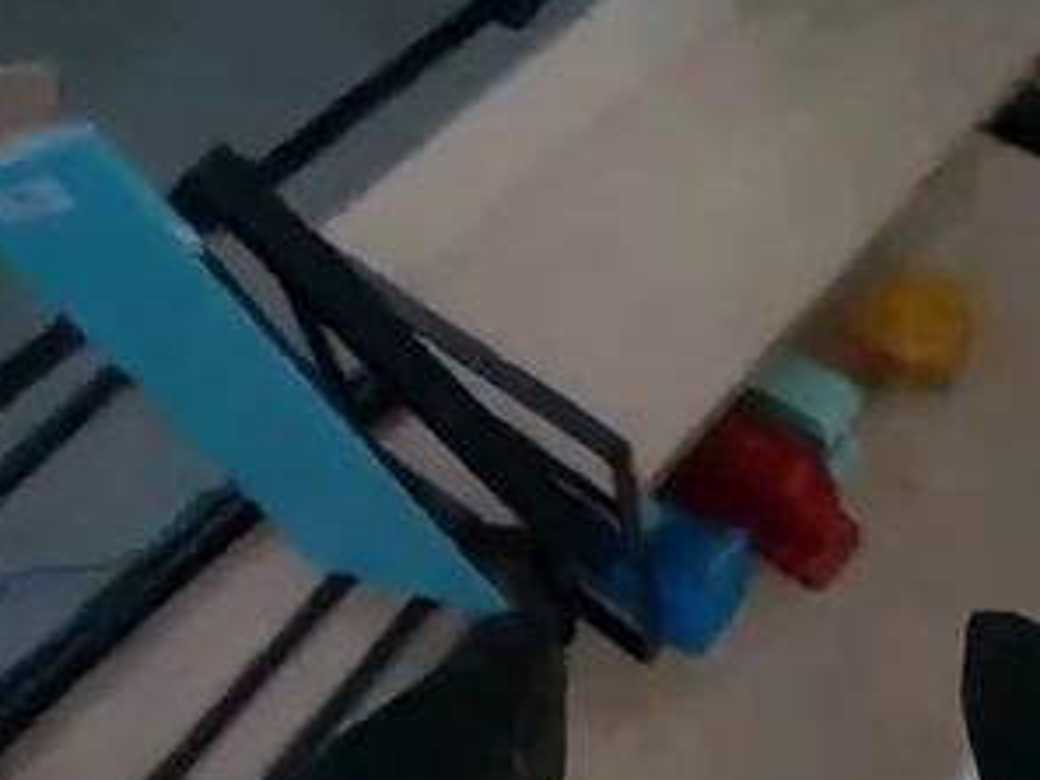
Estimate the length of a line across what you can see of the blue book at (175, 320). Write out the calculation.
Actual size: about 22.2 cm
Edges: (5, 150), (463, 607)
Size in pixels = sqrt((463 - 5)^2 + (607 - 150)^2) = 647 px
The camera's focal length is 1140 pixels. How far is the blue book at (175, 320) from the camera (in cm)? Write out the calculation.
Depth = focal length * actual size / size in pixels = 1140 * 22.2 / 647 = 39.1 cm
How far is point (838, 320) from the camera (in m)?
0.642
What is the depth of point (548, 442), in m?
0.412
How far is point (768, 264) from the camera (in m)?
0.474
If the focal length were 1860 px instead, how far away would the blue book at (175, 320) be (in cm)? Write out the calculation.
Depth = focal length * actual size / size in pixels = 1860 * 22.2 / 647 = 63.8 cm
